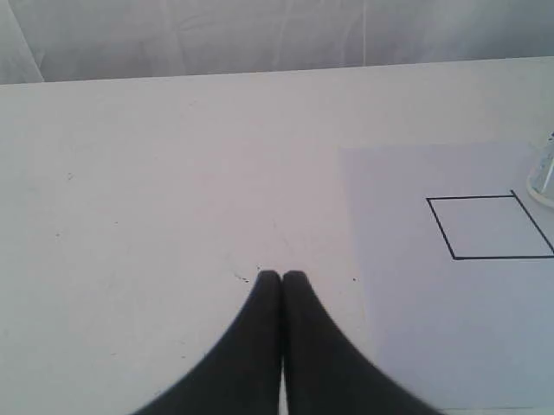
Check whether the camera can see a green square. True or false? false
